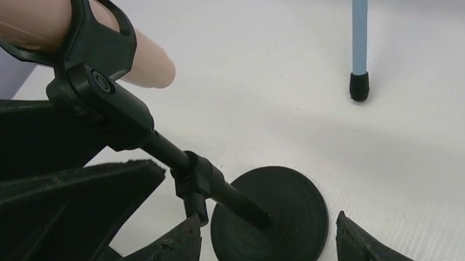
from the fingertips, is the beige-pink toy microphone at <36, 9> under 20cm away
(Y/N) Answer: Y
from the fingertips, is the short black round-based mic stand at <268, 227> under 10cm away
(Y/N) Answer: N
